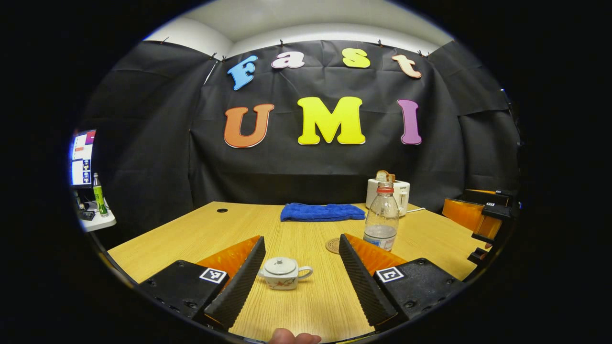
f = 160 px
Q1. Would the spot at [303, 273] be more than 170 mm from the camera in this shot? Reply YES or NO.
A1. YES.

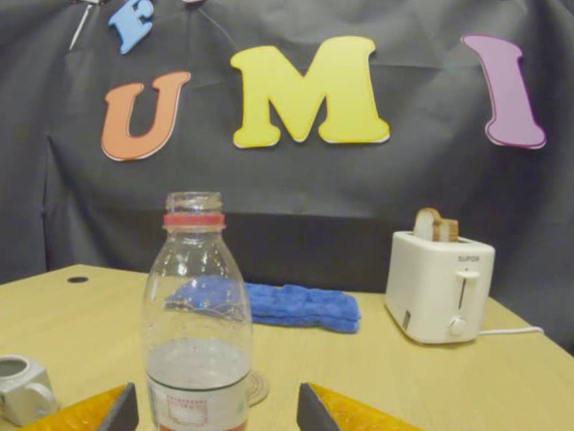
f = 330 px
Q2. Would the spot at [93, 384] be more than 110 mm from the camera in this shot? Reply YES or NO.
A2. YES.

